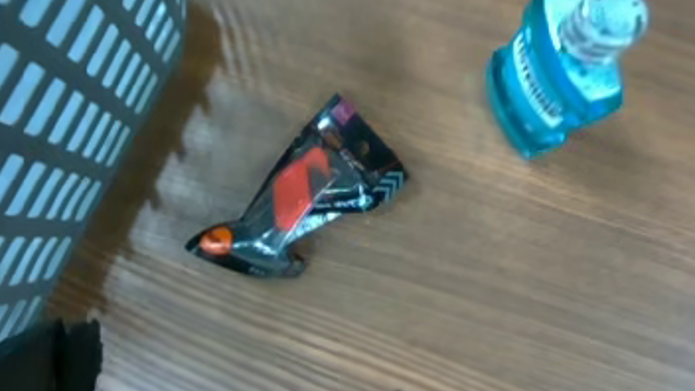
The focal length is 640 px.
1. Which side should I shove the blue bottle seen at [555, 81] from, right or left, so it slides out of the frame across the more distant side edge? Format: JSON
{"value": "right"}
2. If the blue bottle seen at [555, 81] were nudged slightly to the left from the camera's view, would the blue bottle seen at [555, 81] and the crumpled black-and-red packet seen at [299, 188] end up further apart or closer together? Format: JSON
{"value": "closer together"}
